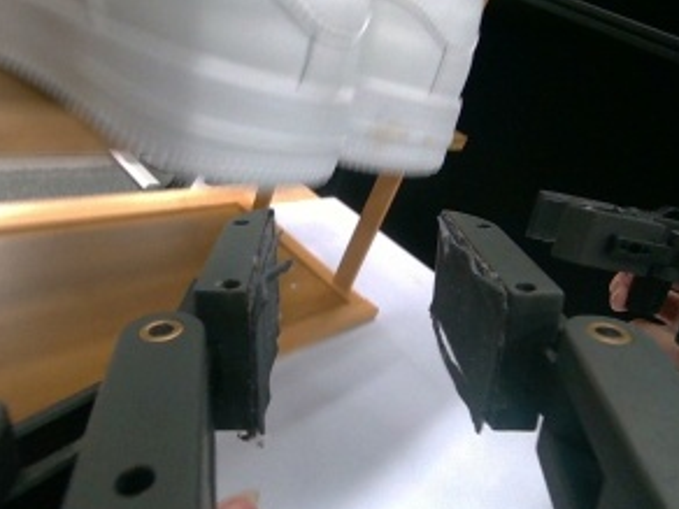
Work out how far point x=347, y=419 is from the camera's viewpoint. Reply in plain English. I'd say 37 centimetres.
Work out how far point x=208, y=73 is from the camera's viewpoint. Reply in plain English. I'd say 16 centimetres.
Work out how far point x=545, y=201 is from the camera's viewpoint. Reply in plain English. I'd say 24 centimetres.
Work out how far point x=122, y=424 is from the camera's viewpoint. Reply in plain English. I'd say 6 centimetres.
